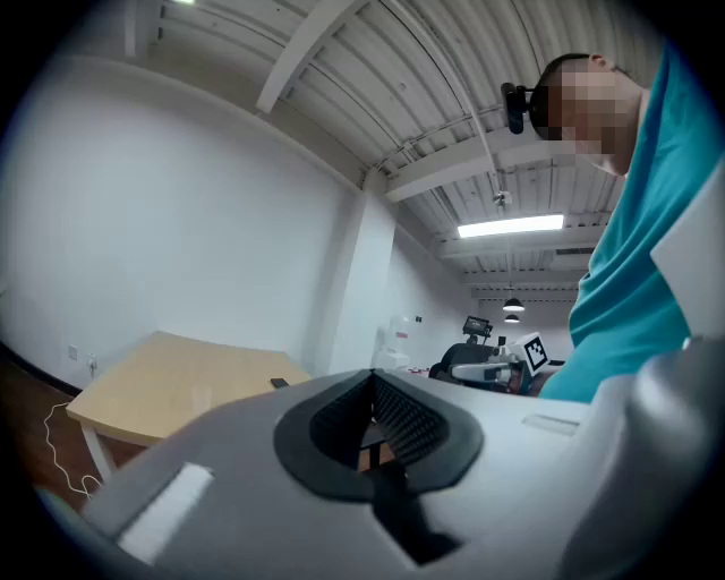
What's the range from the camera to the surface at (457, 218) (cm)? 241.8
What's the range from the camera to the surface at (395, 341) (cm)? 184.8
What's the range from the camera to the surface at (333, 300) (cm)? 157.5
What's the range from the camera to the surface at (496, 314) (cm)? 440.2
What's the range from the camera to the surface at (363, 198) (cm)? 176.6
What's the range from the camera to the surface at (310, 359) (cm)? 150.7
